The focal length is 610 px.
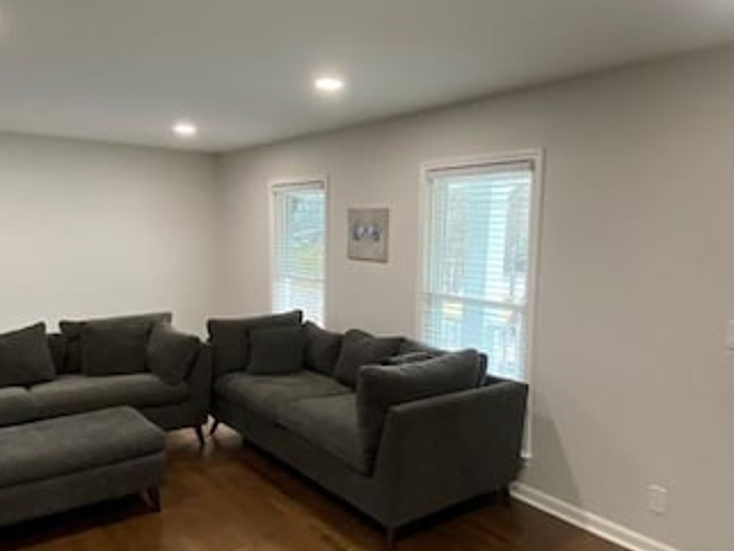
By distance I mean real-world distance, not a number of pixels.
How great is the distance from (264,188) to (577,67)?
3602 millimetres

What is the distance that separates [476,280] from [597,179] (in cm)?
104

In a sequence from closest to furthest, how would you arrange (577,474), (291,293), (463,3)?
(463,3) → (577,474) → (291,293)

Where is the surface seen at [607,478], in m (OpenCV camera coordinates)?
(1.27, 1.08, 3.09)

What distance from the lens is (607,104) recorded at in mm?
3093

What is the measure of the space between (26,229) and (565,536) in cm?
527

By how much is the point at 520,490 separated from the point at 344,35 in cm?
270

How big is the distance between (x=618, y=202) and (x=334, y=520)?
227 cm

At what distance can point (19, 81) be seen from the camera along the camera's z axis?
11.9 ft

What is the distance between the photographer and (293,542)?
3.03 metres

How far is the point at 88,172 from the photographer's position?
6.02 meters

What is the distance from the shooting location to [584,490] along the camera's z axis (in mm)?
3205

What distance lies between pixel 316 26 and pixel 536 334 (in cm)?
202

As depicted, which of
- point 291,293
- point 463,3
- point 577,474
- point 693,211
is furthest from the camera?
point 291,293

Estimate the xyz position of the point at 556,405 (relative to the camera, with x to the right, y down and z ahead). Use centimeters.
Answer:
(107, 75, 335)

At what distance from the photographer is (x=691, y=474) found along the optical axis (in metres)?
2.74

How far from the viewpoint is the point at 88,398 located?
4.01m

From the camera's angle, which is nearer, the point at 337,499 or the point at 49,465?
the point at 49,465

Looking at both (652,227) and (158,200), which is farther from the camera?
(158,200)

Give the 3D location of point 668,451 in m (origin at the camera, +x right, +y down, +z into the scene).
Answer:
(1.46, 0.86, 2.83)

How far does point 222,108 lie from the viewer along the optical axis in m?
4.25

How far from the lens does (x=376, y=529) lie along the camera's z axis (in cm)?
321

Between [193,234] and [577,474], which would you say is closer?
[577,474]
